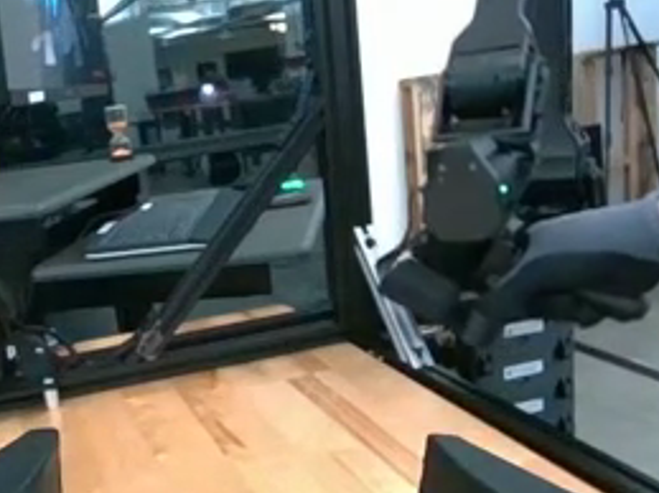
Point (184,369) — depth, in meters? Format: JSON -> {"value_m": 0.788}
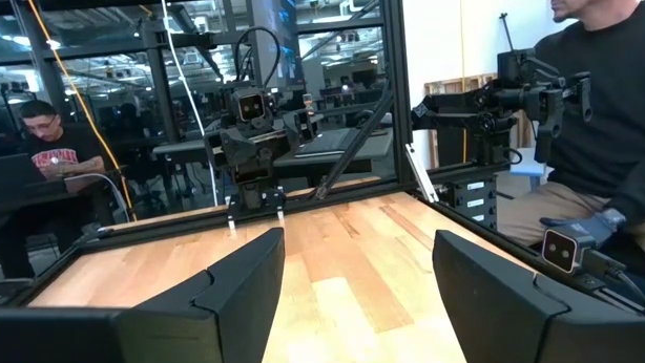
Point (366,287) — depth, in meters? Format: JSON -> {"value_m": 0.457}
